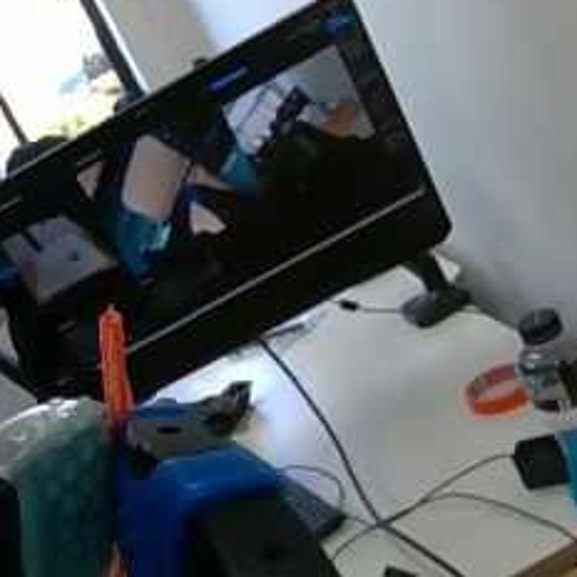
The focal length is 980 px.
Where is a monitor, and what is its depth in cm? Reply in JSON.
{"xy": [259, 185], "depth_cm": 134.6}
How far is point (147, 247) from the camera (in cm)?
136.4
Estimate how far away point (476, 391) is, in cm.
131.6
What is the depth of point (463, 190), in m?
1.538
